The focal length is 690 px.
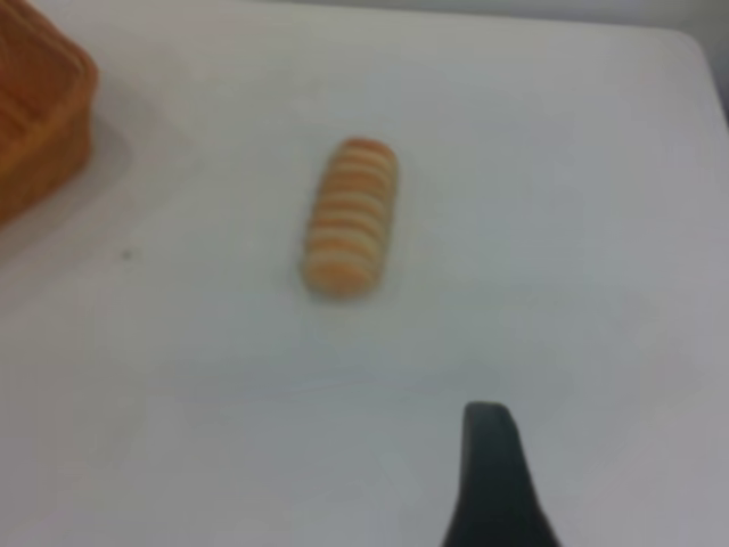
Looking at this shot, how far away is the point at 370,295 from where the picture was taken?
0.525 metres

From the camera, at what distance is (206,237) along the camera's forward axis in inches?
21.68

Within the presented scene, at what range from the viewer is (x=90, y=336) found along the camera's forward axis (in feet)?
1.652

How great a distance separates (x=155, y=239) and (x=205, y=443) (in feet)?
0.576

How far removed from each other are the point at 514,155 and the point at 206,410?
33.8 cm

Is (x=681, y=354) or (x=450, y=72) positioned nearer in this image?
(x=681, y=354)

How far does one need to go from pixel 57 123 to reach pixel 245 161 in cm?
15.1

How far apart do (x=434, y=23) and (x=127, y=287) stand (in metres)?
0.406

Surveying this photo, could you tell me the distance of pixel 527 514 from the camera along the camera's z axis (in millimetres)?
90

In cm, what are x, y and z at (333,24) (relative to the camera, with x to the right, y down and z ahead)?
(-2.5, -25.5, 69.7)

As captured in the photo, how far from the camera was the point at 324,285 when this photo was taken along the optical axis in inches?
20.32

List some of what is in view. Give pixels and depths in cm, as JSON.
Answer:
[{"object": "bread", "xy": [351, 218], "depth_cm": 51.2}]

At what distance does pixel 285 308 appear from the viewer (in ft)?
1.698

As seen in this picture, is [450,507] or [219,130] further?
[219,130]

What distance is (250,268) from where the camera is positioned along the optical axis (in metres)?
0.536

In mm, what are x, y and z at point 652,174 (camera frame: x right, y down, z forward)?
(251, -89, 596)

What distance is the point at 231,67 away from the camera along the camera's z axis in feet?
2.156

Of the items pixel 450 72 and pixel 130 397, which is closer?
pixel 130 397
